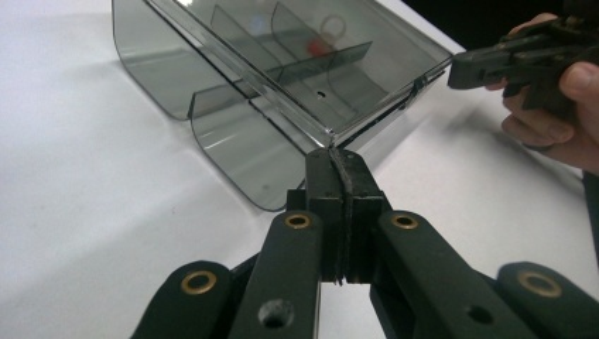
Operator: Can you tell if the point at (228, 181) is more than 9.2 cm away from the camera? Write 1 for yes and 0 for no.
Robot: 1
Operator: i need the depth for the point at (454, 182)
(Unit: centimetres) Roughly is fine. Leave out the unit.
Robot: 23
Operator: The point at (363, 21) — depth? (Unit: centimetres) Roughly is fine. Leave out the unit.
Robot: 25
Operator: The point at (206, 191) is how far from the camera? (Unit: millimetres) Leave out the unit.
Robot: 134
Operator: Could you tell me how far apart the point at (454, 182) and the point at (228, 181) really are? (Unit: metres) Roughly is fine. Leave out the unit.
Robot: 0.17
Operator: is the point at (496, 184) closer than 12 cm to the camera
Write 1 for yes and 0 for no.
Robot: 0
